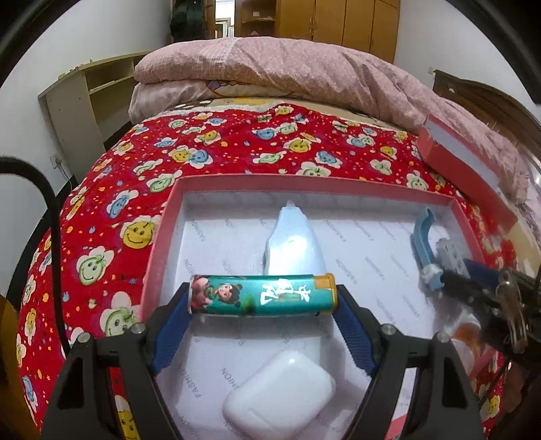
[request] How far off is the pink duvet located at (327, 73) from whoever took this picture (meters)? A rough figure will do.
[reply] 0.45m
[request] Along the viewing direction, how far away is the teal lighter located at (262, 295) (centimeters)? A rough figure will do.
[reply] 10cm
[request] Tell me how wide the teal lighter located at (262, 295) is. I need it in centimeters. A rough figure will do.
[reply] 2cm
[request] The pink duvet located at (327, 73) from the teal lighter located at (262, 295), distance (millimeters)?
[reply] 631mm
